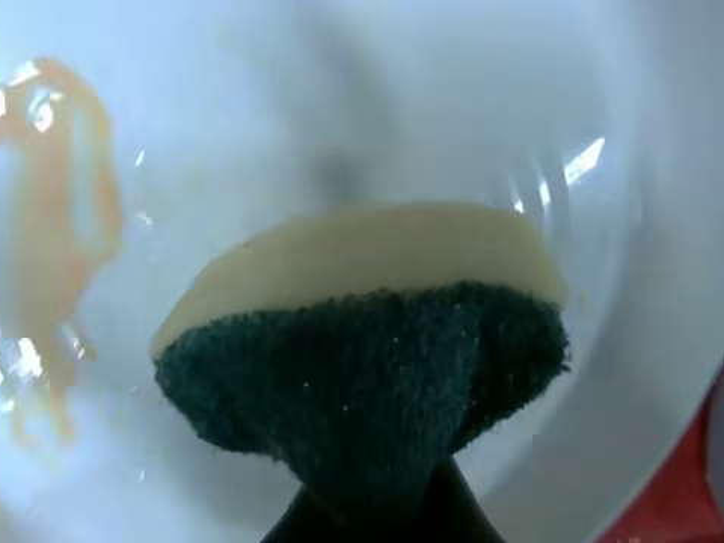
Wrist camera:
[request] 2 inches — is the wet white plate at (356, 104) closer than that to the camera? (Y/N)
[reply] N
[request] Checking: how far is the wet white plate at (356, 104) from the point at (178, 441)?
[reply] About 3.1 inches, straight-line.
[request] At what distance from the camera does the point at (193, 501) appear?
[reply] About 4.4 inches from the camera.
